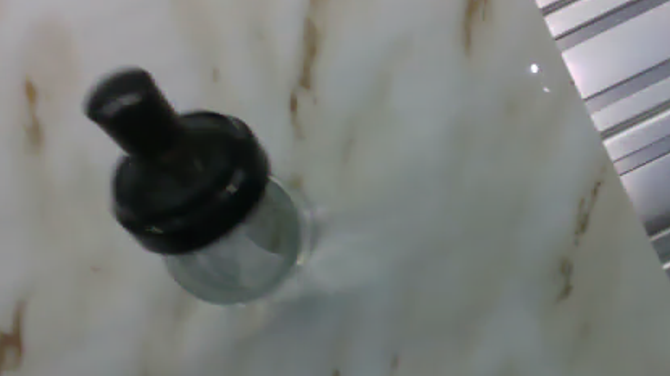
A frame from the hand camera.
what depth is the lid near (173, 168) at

about 27.0 centimeters

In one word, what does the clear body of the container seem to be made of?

Glass

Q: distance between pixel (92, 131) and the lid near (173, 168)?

about 14.9 centimeters

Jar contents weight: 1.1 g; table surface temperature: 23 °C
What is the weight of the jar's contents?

The jar's contents weigh 1.1 g.

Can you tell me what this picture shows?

A small clear jar with a black knobbed lid stands on a pale marble-patterned surface, with a ridged silvery surface in the upper right corner.

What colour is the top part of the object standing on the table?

The top part is black.

